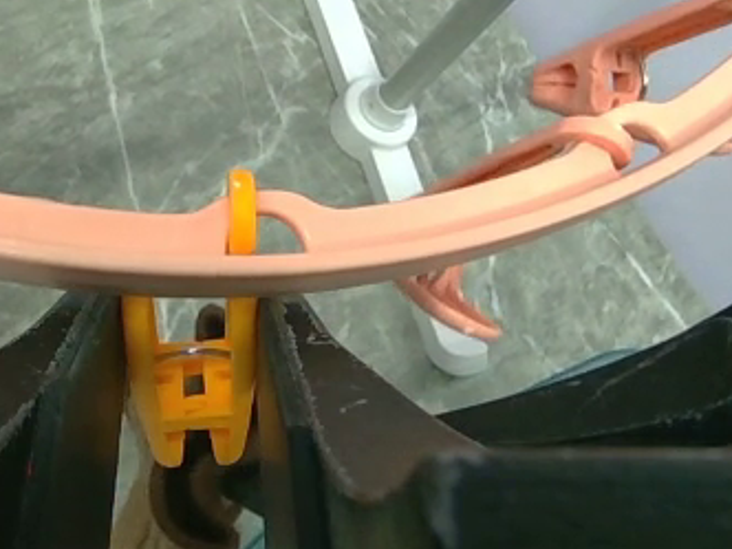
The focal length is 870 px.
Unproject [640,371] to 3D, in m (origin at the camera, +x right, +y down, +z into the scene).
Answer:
(0.060, 0.021, 0.207)

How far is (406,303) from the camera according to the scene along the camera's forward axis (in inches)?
23.15

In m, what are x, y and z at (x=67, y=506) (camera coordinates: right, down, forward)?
(-0.028, 0.022, 0.081)

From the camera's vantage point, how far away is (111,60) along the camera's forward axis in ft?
1.798

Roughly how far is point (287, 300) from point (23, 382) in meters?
0.045

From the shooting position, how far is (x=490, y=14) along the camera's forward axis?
0.497m

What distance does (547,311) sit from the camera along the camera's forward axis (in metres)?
0.644

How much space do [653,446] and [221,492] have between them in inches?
3.71

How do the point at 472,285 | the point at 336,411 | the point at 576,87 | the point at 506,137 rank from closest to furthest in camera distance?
the point at 336,411 → the point at 576,87 → the point at 472,285 → the point at 506,137

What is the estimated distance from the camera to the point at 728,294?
731 millimetres

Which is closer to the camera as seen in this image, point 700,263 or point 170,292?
point 170,292

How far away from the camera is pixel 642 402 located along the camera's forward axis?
202 millimetres

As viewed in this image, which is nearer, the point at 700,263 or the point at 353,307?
the point at 353,307

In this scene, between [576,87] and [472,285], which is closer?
[576,87]

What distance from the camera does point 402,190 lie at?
59.7 cm

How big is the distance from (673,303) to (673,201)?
0.279 ft

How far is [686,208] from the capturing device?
72.9cm

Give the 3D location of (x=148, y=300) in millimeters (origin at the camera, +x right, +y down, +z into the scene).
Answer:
(-33, 4, 128)

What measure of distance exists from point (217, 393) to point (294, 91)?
49.3 centimetres

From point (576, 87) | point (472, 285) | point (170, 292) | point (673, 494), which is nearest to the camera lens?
point (673, 494)

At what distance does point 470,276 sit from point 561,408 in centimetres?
41.4

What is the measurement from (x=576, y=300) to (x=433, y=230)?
0.555m

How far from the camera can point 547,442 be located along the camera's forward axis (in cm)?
20.7
